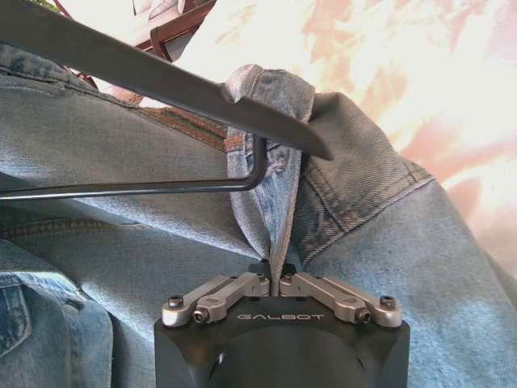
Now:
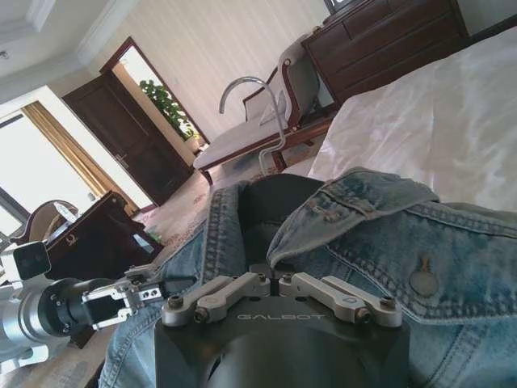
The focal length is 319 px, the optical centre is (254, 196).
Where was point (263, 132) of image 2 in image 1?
[153, 28]
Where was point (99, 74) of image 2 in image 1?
out of view
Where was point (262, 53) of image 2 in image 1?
out of view
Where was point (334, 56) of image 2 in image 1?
out of view
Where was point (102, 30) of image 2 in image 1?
out of view
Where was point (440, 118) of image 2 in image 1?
out of view
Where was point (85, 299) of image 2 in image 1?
out of view
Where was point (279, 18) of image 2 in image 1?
out of view
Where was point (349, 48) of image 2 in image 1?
out of view
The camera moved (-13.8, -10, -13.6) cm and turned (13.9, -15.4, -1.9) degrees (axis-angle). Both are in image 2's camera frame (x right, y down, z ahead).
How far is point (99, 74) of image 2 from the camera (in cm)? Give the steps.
Same point in image 1: out of view, so can't triangulate
Depth: about 460.7 cm
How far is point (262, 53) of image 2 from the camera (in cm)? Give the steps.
Same point in image 1: out of view, so can't triangulate
Depth: about 362.4 cm
